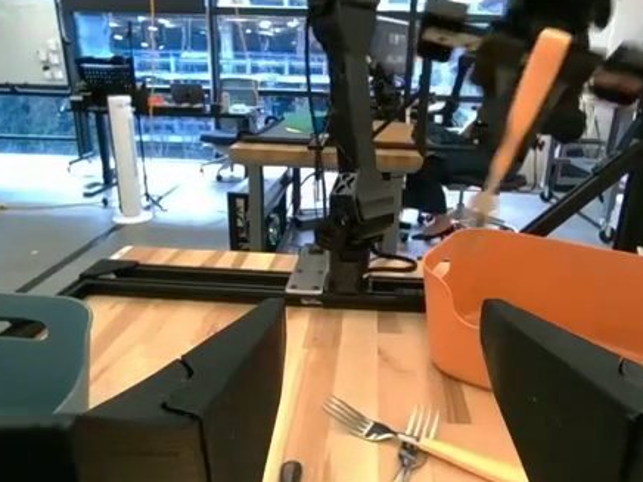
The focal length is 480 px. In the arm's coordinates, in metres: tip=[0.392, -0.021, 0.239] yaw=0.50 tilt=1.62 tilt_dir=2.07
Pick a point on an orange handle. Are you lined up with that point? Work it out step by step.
Orange handle: pixel (506, 475)
Going straight down, the gripper lands: below the image
Offset right in the image ≈ 0.129 m
Offset up in the image ≈ 0.200 m
Image right, in the arm's axes = (cos(yaw), sin(yaw)) = (cos(0.50), sin(0.50)) = (0.878, 0.479)
Image up, in the arm's axes = (-sin(yaw), cos(yaw)) = (-0.479, 0.878)
Move = offset right × image right + offset up × image up = 0.129 × (0.878, 0.479) + 0.200 × (-0.479, 0.878) = (0.017, 0.237) m
Goal = tip + move = (0.392, -0.021) + (0.017, 0.237) = (0.409, 0.216) m
Length of the move = √(0.017² + 0.237²) = 0.238 m
Lined up (within 0.02 m)? 0.238 ≥ 0.02, so no
